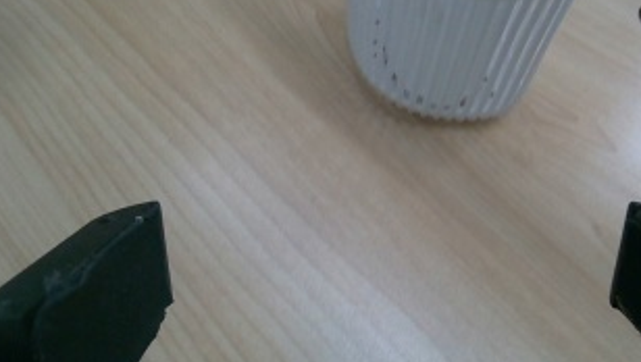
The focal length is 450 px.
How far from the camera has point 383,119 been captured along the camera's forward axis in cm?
23.8

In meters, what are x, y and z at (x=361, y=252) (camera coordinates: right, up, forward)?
(0.018, -0.031, 0.197)

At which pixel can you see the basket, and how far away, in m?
[467,34], 0.183 m

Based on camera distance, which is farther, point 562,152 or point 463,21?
point 562,152

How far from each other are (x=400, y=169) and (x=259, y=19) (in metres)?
0.136

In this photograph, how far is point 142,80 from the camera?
25.4 cm

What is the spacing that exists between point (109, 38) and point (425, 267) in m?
0.222

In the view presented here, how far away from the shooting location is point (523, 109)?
0.244 metres

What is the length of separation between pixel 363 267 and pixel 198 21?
0.605 ft

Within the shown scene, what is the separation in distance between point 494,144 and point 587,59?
99 millimetres

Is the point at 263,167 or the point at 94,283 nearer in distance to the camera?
the point at 94,283

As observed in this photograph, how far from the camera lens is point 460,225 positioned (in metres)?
0.204

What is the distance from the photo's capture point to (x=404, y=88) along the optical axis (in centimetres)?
22.3

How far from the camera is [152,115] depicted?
24.0cm

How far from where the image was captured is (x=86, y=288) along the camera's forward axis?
0.065 meters

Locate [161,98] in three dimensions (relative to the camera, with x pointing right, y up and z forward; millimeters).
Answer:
(-84, 44, 247)

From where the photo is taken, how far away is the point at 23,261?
19.5cm

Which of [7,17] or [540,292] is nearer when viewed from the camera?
[540,292]
